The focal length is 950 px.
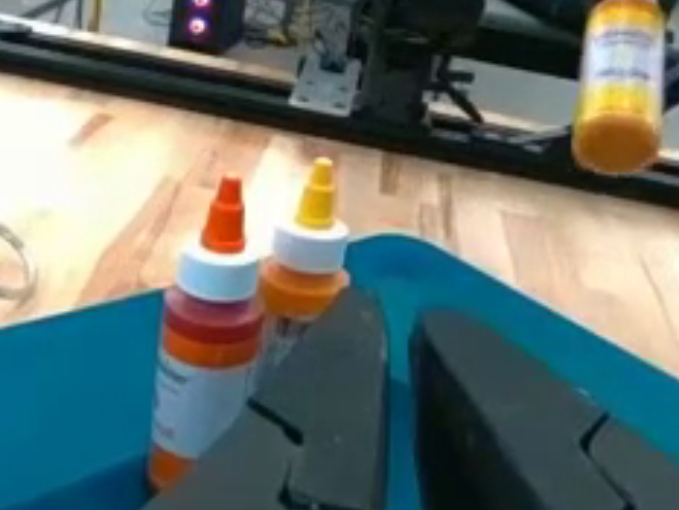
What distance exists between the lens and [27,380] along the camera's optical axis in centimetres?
33.7

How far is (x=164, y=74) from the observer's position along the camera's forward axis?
0.93m

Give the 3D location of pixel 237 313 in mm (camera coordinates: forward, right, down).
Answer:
(331, -36, 20)

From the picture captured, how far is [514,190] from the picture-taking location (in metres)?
0.84

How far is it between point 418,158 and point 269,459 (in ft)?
2.69

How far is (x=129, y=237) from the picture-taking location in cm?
63.2

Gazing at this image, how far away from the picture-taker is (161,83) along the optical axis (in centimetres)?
89.1

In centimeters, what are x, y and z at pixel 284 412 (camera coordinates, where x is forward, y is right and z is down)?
(7.5, -0.4, 1.2)

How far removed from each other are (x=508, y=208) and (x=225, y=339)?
0.51 m

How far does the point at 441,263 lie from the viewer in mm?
444

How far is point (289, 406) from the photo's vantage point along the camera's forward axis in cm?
7.6

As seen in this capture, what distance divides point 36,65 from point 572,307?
550mm

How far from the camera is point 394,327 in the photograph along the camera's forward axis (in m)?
0.10

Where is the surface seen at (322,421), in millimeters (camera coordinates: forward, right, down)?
(73, -1, 12)

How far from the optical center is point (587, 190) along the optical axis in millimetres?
887
